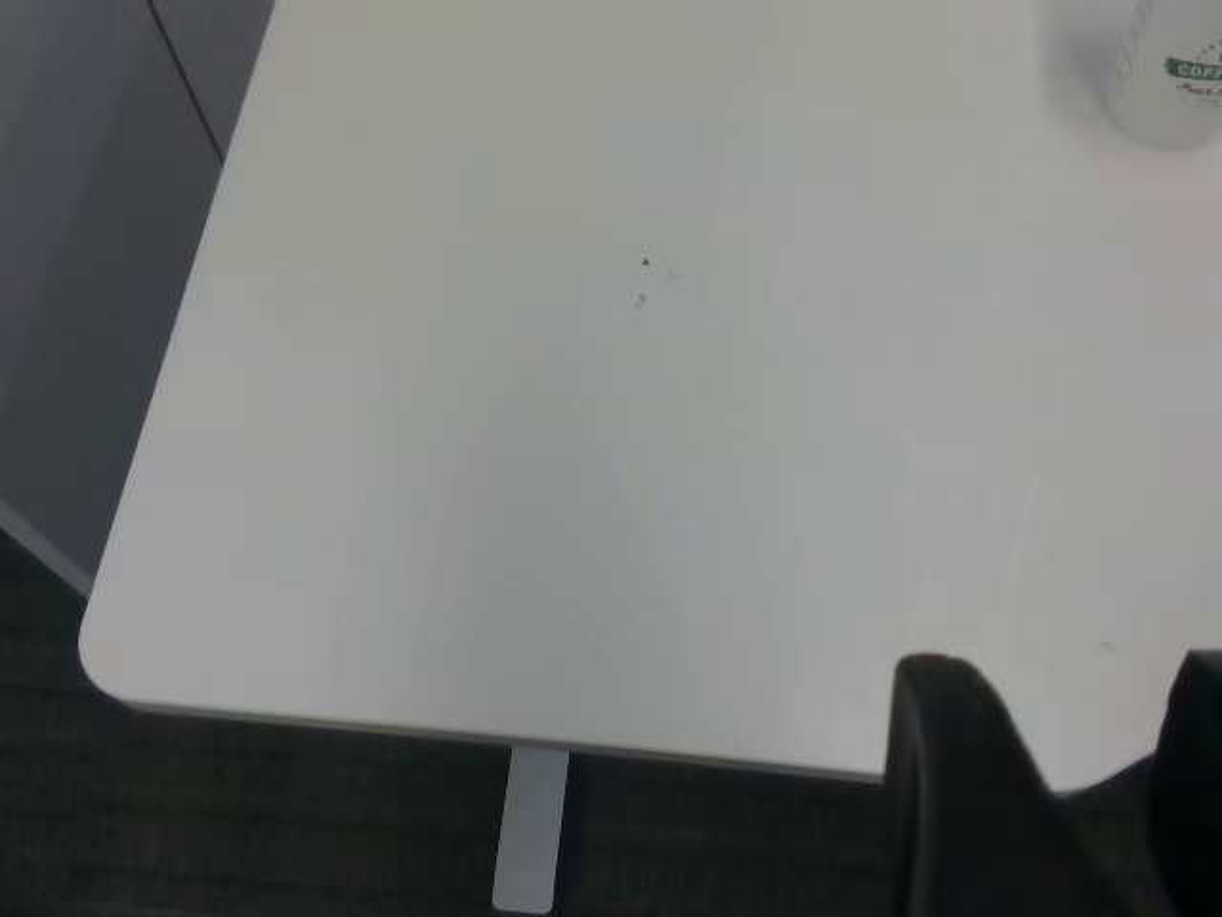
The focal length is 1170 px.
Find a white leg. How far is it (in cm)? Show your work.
Position in the image: (524, 883)
Edge pixels: (500, 827), (559, 834)
Apparent size = sqrt((559 - 500)^2 + (834 - 827)^2) = 59 px
True size ≈ 6.5 cm
Depth = focal length * true size / apparent size = 1170 * 6.5 / 59 = 128.9 cm
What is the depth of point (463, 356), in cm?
54.7
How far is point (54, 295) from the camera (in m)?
0.912
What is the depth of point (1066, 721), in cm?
46.8
